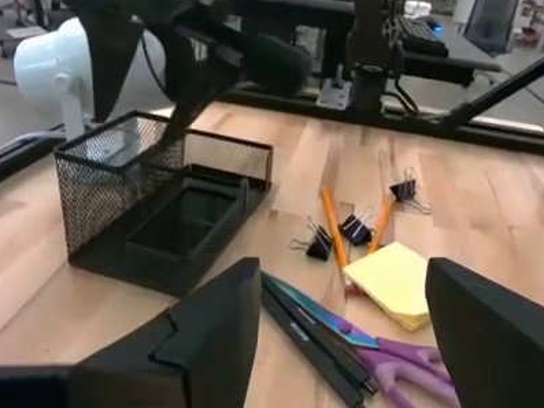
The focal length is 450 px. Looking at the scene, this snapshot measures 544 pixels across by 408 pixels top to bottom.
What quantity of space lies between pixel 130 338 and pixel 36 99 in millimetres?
462

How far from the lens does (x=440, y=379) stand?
282mm

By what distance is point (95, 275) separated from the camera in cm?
35.9

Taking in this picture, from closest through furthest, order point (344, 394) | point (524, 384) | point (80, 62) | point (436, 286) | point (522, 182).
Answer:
point (524, 384) < point (436, 286) < point (344, 394) < point (80, 62) < point (522, 182)

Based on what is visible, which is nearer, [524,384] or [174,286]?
[524,384]

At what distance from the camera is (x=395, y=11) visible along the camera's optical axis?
62.2 centimetres

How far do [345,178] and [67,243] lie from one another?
1.045ft

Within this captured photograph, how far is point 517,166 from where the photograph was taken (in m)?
0.635

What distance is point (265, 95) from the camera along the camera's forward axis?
29.77 inches

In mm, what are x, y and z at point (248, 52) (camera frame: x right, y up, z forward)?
(-13, 90, 266)

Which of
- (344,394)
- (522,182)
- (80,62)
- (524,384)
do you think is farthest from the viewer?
(522,182)

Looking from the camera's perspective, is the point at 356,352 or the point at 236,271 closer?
the point at 236,271

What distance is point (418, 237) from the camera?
44.1cm

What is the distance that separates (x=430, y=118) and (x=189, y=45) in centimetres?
41.8

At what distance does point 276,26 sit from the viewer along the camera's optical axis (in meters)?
1.064

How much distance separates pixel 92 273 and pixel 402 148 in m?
0.467

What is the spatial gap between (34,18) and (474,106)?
412.4 cm

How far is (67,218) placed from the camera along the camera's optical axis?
0.355 m

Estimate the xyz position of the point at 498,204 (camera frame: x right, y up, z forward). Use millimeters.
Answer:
(276, -1, 521)

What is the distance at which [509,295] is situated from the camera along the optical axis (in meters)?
0.080

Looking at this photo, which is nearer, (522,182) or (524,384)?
(524,384)

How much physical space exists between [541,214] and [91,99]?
516 millimetres

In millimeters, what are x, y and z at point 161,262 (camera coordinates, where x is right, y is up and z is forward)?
(-84, -45, 348)
